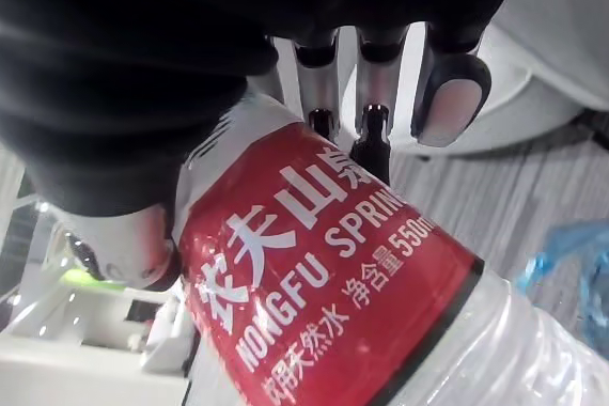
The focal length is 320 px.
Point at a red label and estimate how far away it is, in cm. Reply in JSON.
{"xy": [319, 276], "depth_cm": 6.9}
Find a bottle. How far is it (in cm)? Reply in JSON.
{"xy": [341, 310], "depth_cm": 6.6}
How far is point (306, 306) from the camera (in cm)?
6.7
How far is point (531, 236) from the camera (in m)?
0.709
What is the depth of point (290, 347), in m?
0.067
